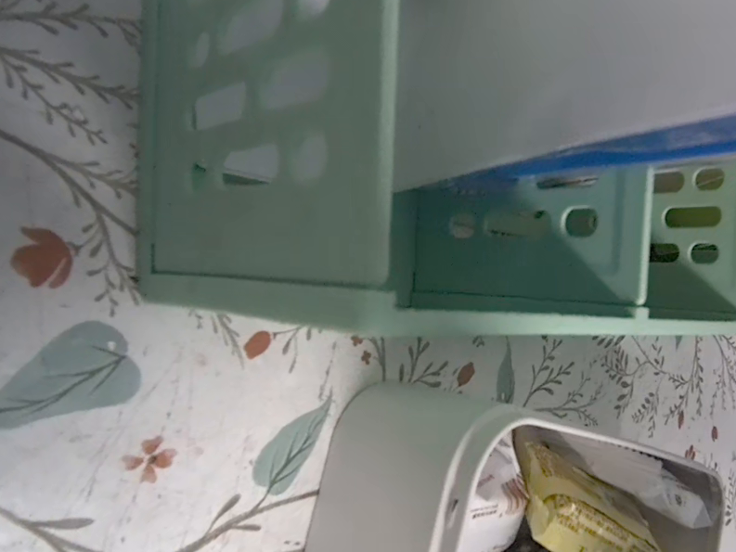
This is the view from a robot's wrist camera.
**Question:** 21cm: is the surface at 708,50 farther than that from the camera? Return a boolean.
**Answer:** false

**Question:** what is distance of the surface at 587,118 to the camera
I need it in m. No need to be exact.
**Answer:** 0.11m

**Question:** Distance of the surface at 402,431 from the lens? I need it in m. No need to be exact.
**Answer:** 0.18m

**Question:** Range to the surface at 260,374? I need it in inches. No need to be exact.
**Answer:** 7in

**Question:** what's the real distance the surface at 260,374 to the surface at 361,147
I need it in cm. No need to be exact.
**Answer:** 10cm

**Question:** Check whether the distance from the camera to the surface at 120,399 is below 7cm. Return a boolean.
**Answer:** false

